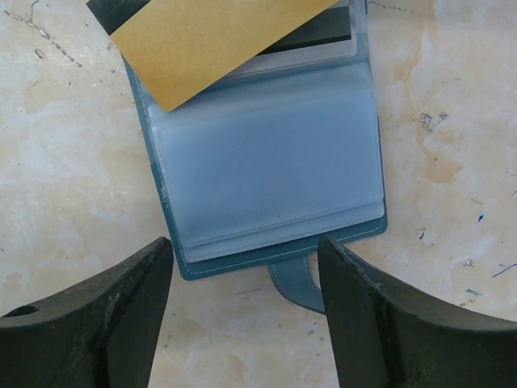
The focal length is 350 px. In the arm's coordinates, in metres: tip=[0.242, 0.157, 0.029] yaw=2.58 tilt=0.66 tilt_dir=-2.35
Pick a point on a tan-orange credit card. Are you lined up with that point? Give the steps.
Tan-orange credit card: at (186, 40)
Spot straight below the gripper: (241, 237)
Gap right in the picture ~ -0.021 m
Gap up in the picture ~ 0.079 m
Picture right, in the arm's axes = (cos(yaw), sin(yaw)) = (cos(2.58), sin(2.58)) = (-0.846, 0.533)
Picture up, in the arm's axes = (-sin(yaw), cos(yaw)) = (-0.533, -0.846)
Move = gap right * picture right + gap up * picture up = -0.021 * (-0.846, 0.533) + 0.079 * (-0.533, -0.846) = (-0.024, -0.078) m
New position = tip + move = (0.242, 0.157) + (-0.024, -0.078) = (0.218, 0.079) m
Distance to move = sqrt((-0.024)**2 + (-0.078)**2) = 0.082 m
Lined up (within 0.02 m)? 0.082 >= 0.02, so no
